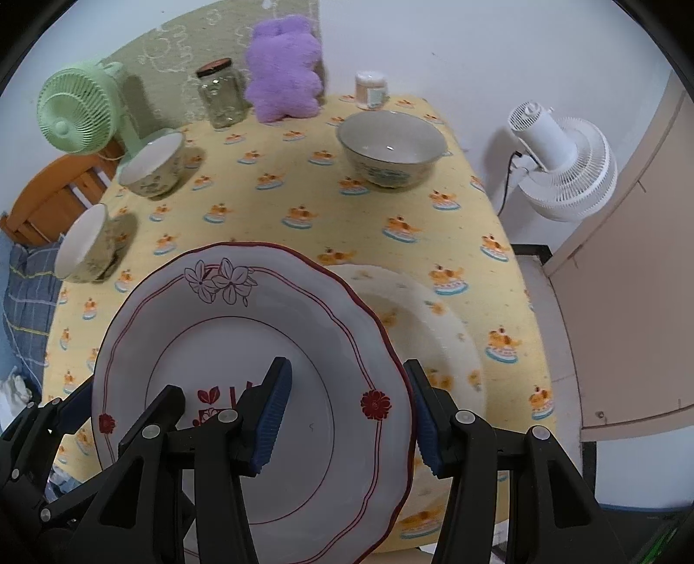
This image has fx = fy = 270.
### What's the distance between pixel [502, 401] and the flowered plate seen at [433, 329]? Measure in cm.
~10.6 cm

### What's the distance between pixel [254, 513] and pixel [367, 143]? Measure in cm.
~37.6 cm

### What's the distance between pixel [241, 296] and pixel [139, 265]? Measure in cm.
~27.7 cm

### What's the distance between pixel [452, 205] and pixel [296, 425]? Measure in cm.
~30.1 cm

